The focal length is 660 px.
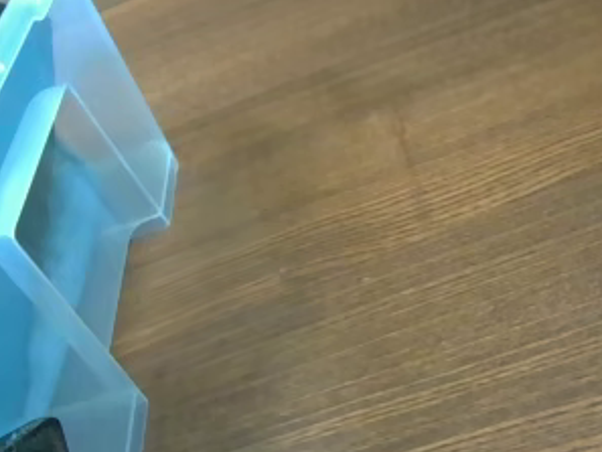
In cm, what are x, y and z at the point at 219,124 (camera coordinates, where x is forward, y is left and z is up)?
(41.5, 4.7, 6.2)

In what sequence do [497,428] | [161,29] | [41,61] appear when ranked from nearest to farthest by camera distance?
[497,428], [41,61], [161,29]

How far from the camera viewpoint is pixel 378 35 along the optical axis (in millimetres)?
418

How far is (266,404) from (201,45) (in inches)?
11.95

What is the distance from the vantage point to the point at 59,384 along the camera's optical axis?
248mm

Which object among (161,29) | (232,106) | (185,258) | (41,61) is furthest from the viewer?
(161,29)

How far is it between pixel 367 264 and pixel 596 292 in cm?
10.0

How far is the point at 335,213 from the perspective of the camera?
325 mm

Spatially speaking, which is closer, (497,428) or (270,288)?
(497,428)

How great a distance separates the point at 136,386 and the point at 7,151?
0.114m

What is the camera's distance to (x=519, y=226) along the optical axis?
0.277 m

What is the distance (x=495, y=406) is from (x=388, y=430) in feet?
0.132

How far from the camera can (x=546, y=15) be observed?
1.210ft

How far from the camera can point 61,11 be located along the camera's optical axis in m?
0.305

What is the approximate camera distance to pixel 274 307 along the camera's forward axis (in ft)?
0.987

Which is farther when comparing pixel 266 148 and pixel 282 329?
pixel 266 148

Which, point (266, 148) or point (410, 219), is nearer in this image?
point (410, 219)

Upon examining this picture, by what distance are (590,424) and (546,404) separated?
0.017 meters

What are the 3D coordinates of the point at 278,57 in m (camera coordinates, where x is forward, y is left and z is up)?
(0.442, 0.013, 0.112)

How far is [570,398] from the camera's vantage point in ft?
0.720

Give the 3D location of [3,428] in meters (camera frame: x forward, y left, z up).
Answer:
(0.218, 0.089, -0.062)

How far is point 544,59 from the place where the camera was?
1.126 ft

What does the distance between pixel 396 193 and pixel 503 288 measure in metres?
0.080
